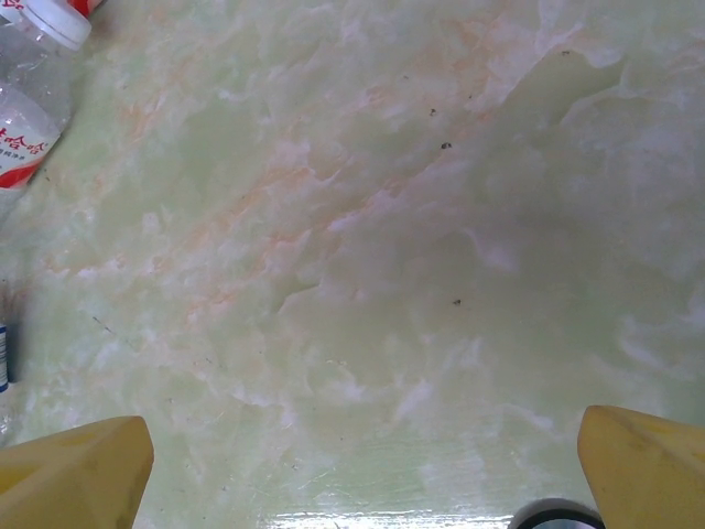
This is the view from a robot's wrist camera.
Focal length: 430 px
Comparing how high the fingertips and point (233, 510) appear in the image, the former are higher.
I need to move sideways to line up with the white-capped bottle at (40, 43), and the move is 20 cm left.
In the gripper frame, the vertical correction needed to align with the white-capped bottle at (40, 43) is 9 cm up.
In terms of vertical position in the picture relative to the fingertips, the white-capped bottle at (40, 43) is further up.
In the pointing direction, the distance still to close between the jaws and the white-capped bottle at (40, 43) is 23 cm.
